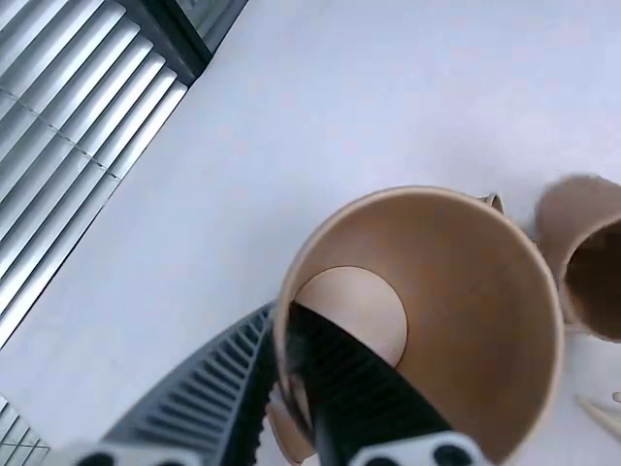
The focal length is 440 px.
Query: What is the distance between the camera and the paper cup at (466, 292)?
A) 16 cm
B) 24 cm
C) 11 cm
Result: A
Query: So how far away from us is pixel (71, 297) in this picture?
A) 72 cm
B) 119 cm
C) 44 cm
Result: C
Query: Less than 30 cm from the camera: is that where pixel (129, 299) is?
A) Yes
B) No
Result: B
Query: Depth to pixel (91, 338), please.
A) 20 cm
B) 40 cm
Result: B
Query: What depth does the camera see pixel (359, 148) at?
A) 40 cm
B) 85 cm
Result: A
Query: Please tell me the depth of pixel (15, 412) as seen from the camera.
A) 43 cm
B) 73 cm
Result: A
